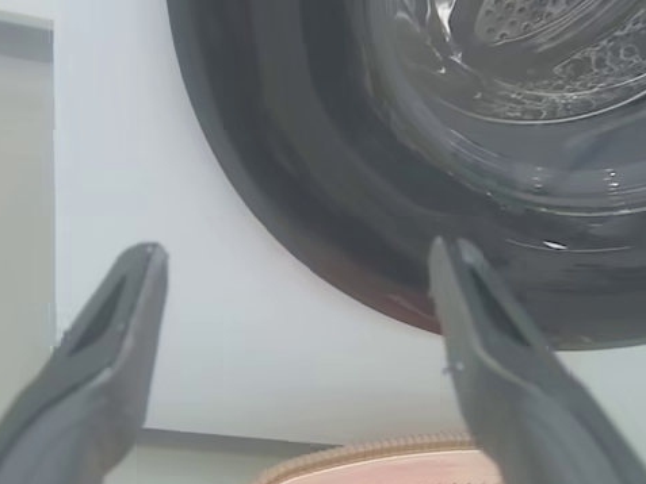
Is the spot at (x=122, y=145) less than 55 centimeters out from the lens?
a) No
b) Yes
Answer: b) Yes
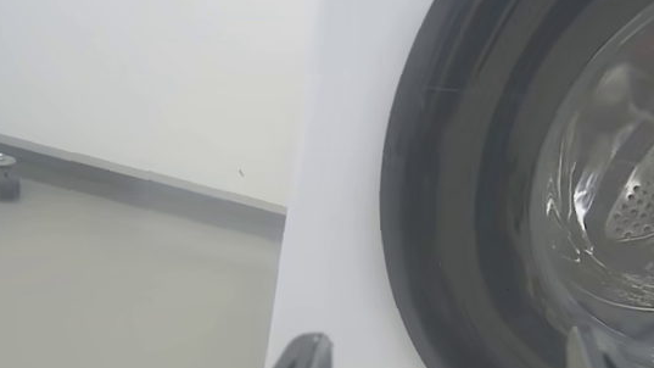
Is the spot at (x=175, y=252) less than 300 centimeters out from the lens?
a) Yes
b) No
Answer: a) Yes
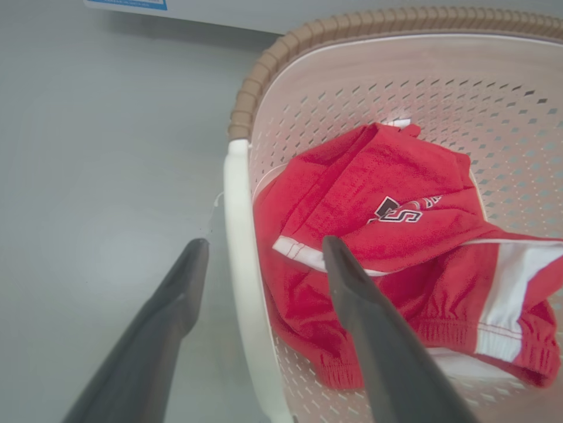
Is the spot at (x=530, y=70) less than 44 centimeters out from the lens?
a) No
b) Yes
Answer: b) Yes
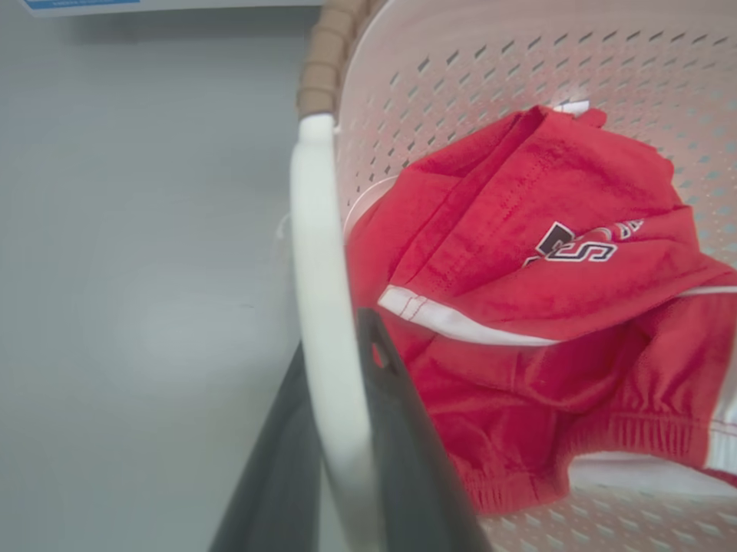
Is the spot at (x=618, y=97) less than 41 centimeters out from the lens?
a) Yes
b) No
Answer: a) Yes
